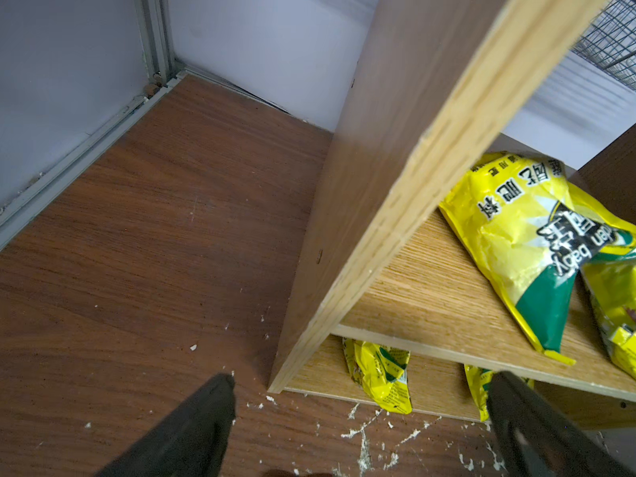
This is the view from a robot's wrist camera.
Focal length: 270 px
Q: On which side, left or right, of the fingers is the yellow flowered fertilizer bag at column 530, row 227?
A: right
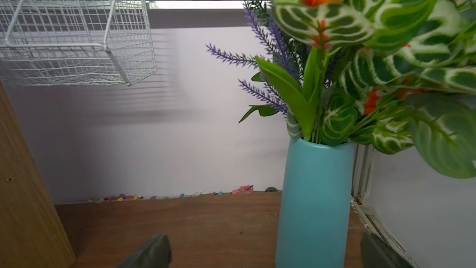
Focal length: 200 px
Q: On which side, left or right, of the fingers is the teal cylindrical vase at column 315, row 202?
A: right
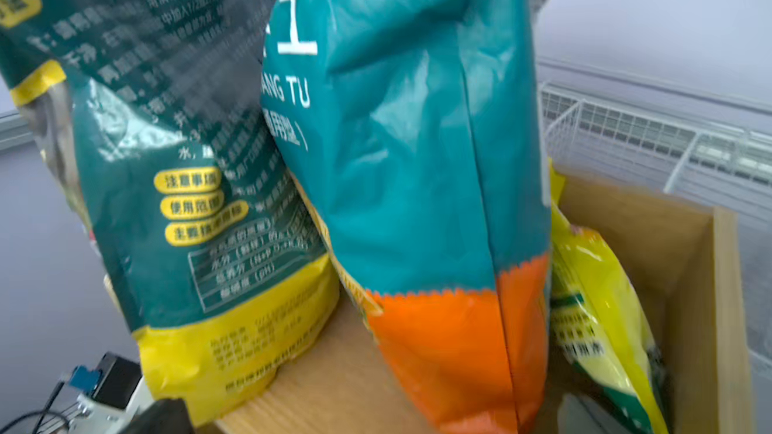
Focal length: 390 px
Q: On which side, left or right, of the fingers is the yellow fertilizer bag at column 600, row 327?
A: right
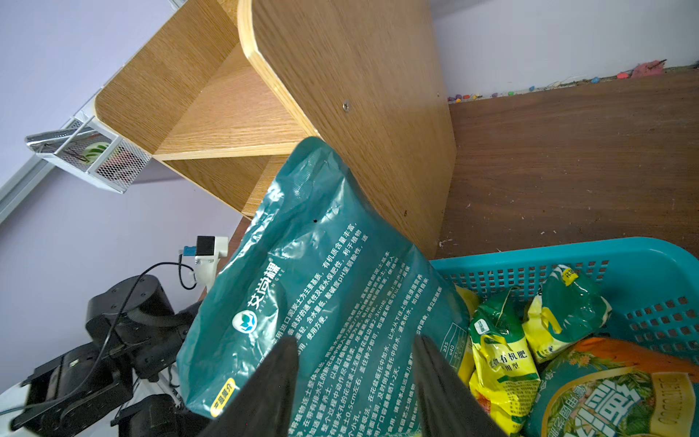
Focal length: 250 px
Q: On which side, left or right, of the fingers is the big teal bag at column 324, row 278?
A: left
